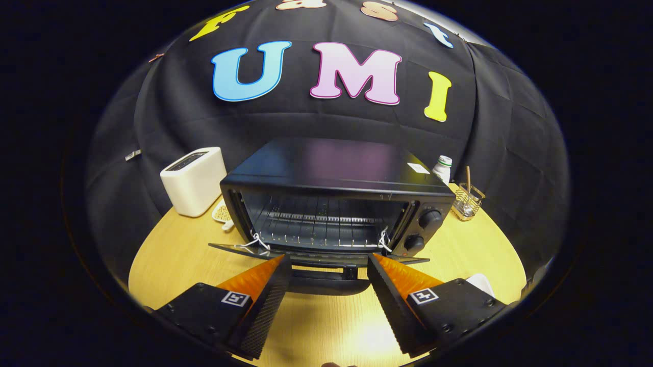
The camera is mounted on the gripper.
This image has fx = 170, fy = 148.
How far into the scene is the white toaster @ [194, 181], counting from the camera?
That's 31.1 cm.
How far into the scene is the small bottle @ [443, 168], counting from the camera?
That's 35.8 cm.
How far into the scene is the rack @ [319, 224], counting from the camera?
That's 32.3 cm.
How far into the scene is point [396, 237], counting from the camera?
That's 24.8 cm.
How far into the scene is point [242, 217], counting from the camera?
That's 22.6 cm.
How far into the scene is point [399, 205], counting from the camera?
That's 23.5 cm.
